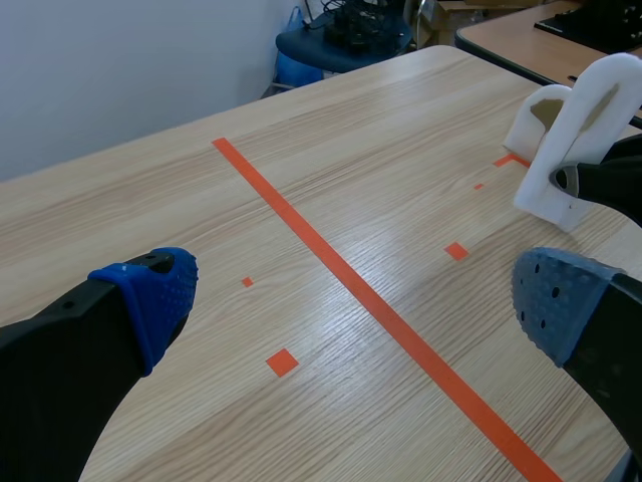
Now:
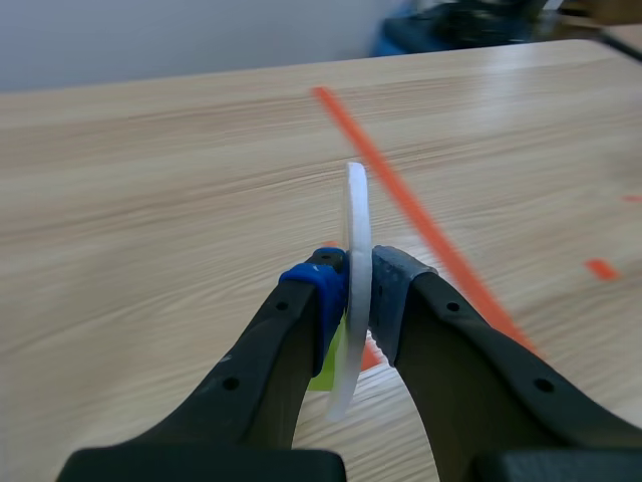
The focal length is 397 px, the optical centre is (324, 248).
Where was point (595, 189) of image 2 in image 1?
[452, 184]
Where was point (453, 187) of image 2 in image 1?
[340, 207]
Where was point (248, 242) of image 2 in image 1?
hidden
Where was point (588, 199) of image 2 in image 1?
[447, 194]
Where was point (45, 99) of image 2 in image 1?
out of view
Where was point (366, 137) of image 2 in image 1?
[264, 178]
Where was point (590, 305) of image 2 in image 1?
[450, 282]
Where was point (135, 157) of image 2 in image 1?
[68, 240]
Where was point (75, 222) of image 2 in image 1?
[28, 311]
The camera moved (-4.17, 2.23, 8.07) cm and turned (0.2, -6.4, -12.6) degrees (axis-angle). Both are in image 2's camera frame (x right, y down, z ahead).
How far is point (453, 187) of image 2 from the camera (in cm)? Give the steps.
In image 1: (340, 207)
Lens distortion: small
Corrected for the turn = (340, 207) rotated by (-0.2, 6.4, 12.6) degrees = (393, 217)
Parallax in x = 393 − 453 = -60 px
Pixels from centre = 393 − 324 = 69 px
Depth = (focal length × move right − pixels from centre × move ahead) ÷ parallax = (397 × (-4.17) − 69 × 8.07) ÷ (-60) = (-1655.49 − 556.83) ÷ (-60) = -2212.32 ÷ (-60) = 36.9 cm
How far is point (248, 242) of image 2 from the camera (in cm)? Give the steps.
In image 1: hidden, so can't triangulate
Depth by eye ≈ 30.0 cm
